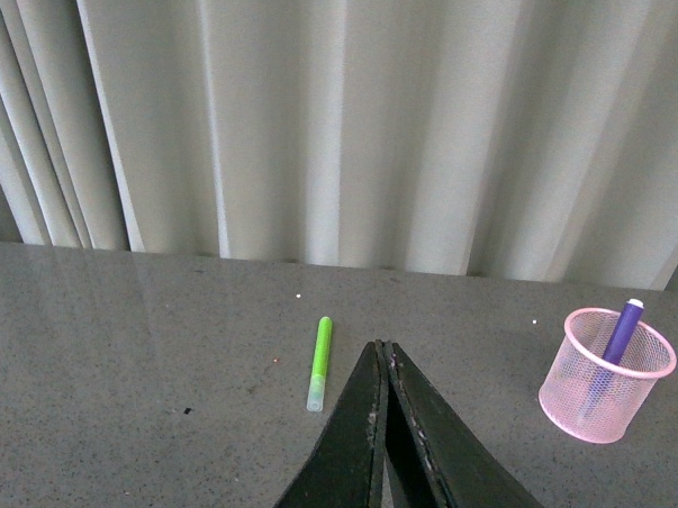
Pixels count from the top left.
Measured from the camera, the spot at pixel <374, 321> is 56.0 cm away.
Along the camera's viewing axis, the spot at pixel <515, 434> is 42.0 cm out.
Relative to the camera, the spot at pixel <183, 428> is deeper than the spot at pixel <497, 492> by 34.5 cm.
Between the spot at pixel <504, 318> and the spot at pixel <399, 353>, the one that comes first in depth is the spot at pixel <399, 353>.
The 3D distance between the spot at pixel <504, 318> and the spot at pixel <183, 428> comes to 40.6 cm.
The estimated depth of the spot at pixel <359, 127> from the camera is 55.7 cm.
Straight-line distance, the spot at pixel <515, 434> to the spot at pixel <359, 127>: 38.2 cm.
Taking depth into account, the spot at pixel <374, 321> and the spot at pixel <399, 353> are 47.3 cm apart.
